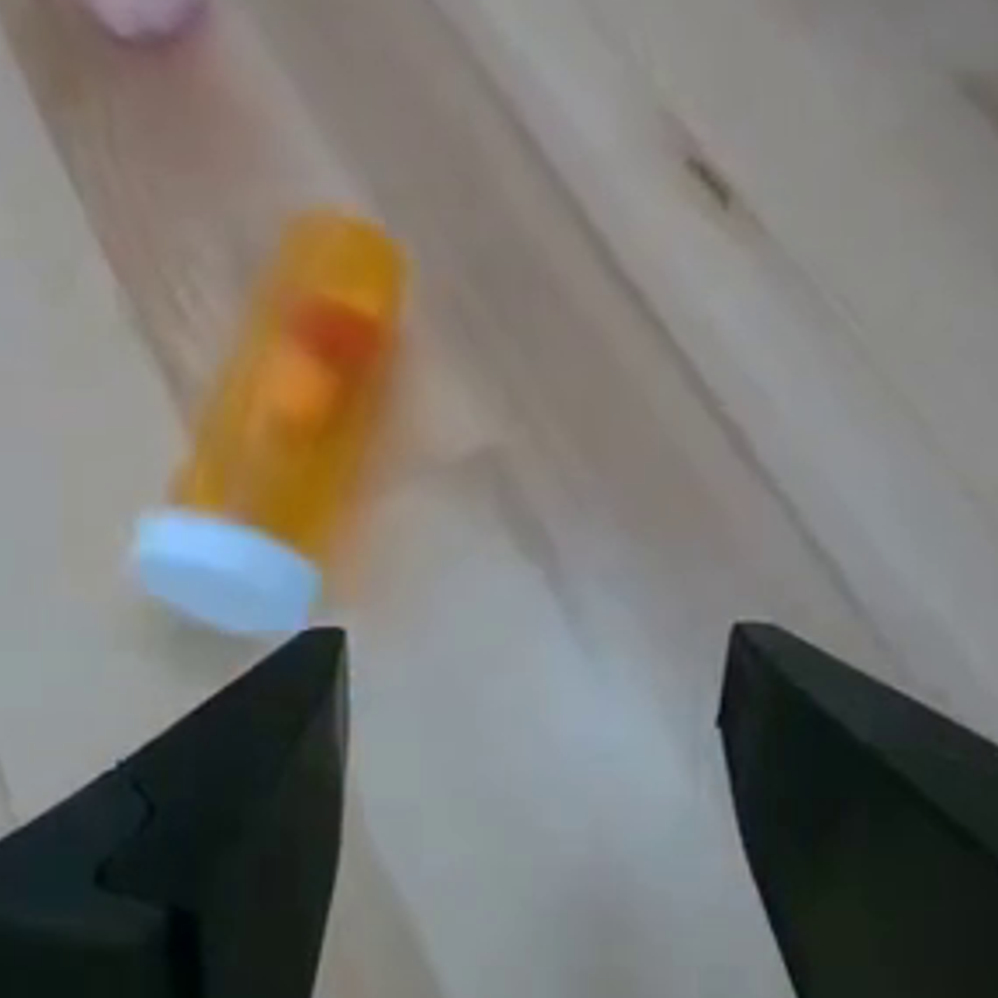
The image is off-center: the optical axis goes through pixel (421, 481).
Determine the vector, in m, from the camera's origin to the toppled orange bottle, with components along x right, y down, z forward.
-0.027, 0.009, 0.149
